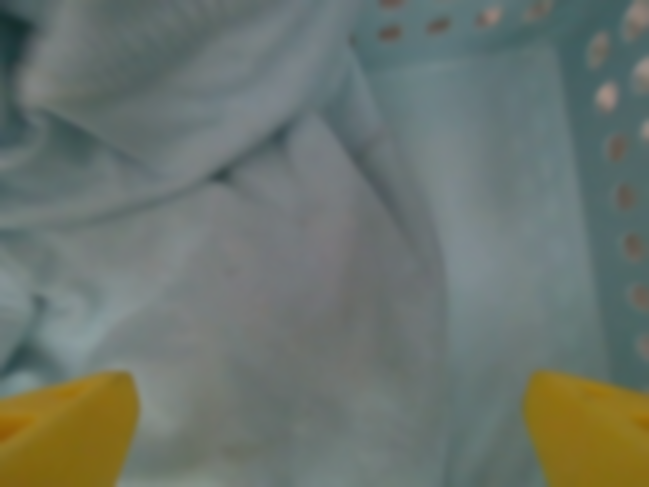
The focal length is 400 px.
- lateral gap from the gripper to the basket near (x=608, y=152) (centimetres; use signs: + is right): 8.4
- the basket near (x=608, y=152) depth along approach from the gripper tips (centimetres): 5.0
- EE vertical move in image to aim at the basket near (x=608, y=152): up
